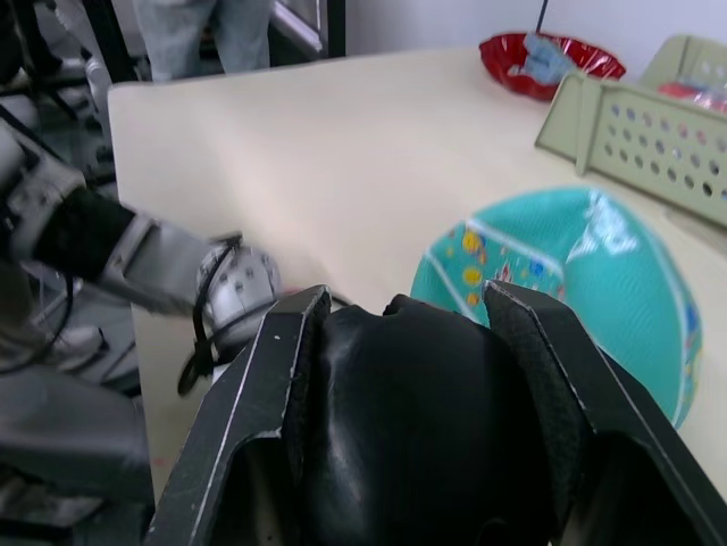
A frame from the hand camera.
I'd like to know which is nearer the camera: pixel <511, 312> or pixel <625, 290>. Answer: pixel <511, 312>
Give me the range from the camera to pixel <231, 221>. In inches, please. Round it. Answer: 19
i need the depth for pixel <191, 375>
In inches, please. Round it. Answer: 12
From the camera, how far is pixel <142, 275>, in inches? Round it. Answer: 12
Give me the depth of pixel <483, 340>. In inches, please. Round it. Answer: 3
